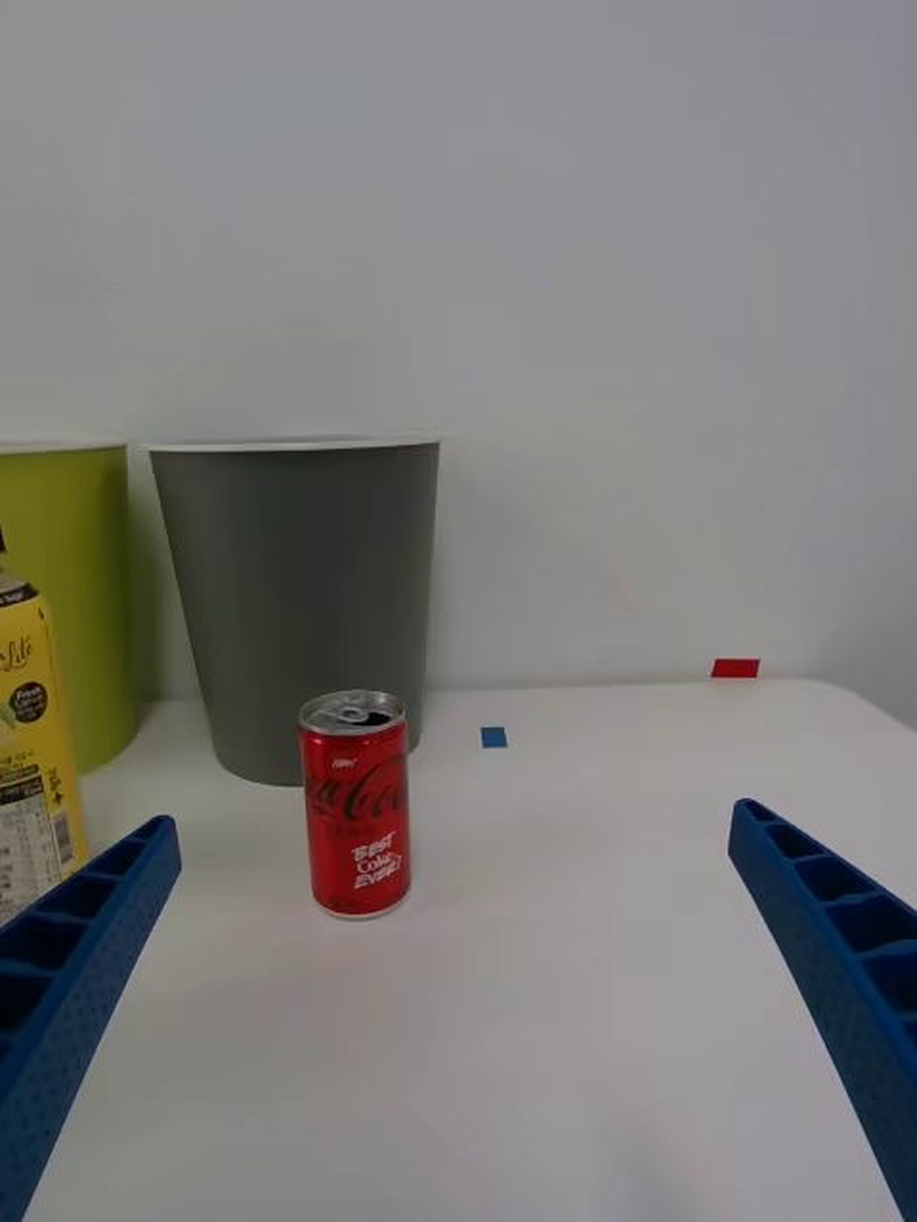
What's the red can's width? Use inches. 2.0 inches
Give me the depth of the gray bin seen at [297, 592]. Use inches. 18.5 inches
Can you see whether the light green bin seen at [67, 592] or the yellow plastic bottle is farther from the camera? the light green bin
